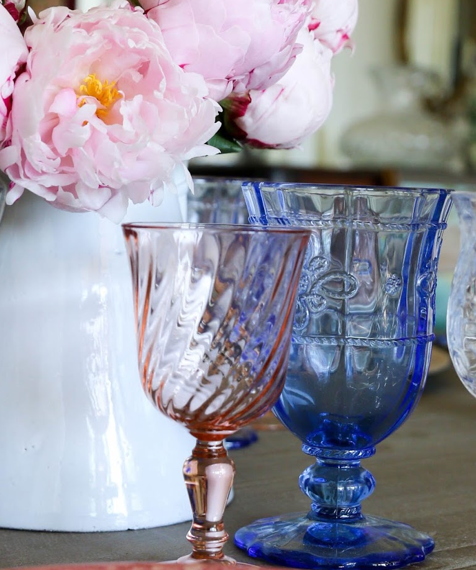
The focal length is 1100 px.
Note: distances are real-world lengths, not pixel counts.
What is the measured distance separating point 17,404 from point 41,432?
2 cm

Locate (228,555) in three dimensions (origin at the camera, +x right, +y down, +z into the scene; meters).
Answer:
(-0.01, 0.14, 0.58)

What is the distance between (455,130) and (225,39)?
4.44 m

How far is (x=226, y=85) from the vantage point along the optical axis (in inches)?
21.6

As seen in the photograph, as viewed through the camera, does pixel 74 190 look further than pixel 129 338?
No

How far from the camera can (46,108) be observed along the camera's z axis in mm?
492

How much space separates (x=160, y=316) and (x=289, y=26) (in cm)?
16

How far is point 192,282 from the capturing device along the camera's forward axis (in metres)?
0.48

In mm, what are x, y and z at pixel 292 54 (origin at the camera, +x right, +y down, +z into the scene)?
(28, -117, 558)

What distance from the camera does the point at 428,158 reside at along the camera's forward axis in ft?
11.6

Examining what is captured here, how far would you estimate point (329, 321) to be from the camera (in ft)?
1.91

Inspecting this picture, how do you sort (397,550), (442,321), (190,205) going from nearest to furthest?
(397,550) → (190,205) → (442,321)

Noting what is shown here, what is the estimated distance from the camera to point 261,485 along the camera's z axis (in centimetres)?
73

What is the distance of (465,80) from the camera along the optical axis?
4916 millimetres

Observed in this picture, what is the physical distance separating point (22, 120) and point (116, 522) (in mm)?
232

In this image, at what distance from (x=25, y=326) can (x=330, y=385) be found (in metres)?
0.17

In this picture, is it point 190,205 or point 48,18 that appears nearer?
point 48,18

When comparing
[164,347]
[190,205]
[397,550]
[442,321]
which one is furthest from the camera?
[442,321]

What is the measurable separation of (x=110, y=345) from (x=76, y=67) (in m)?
0.17

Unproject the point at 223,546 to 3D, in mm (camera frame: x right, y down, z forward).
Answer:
(-7, 125, 529)

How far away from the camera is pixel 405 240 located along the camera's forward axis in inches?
22.9

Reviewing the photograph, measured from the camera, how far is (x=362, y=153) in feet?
11.6

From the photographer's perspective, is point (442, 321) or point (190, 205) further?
point (442, 321)
